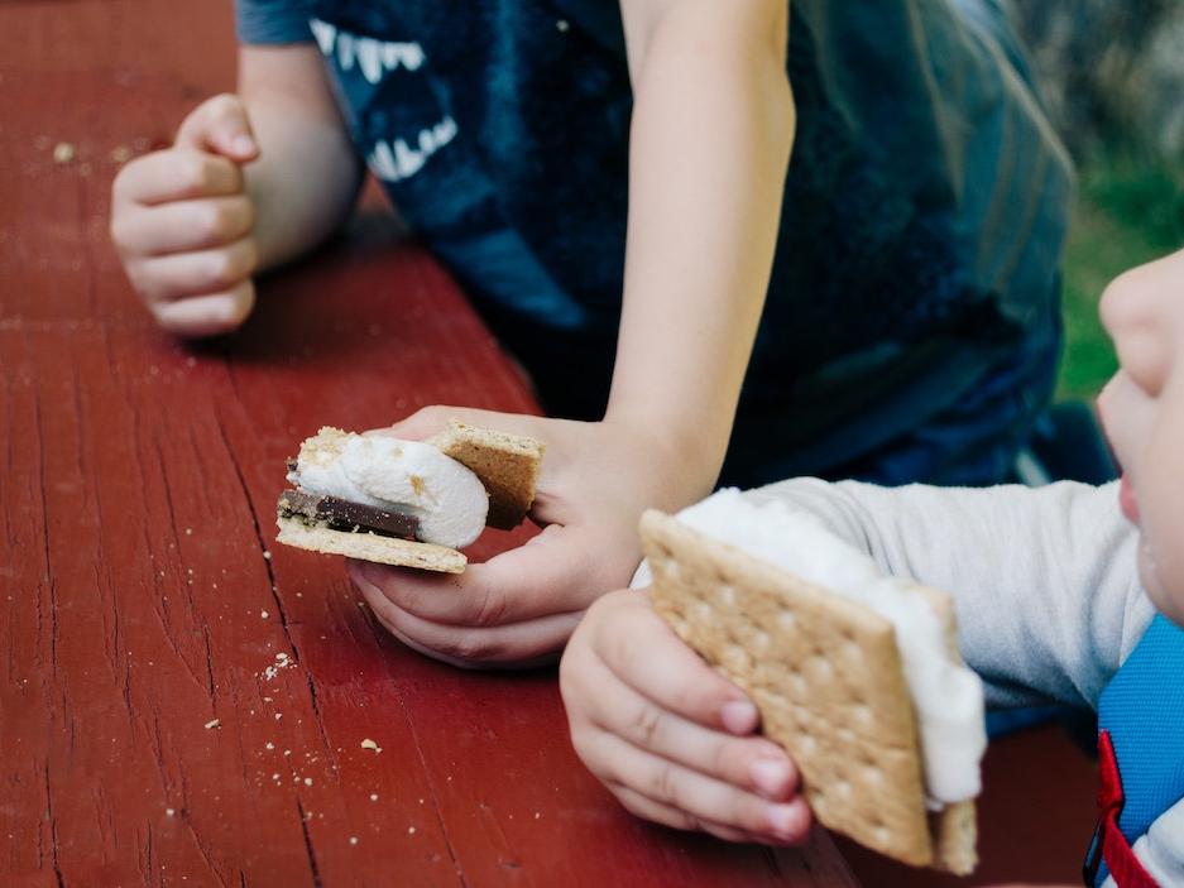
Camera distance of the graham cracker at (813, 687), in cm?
Its depth is about 48.8 centimetres.
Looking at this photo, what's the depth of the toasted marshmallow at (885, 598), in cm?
Maybe 48.5 centimetres.
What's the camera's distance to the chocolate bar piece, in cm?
I'd say 56.9 centimetres.
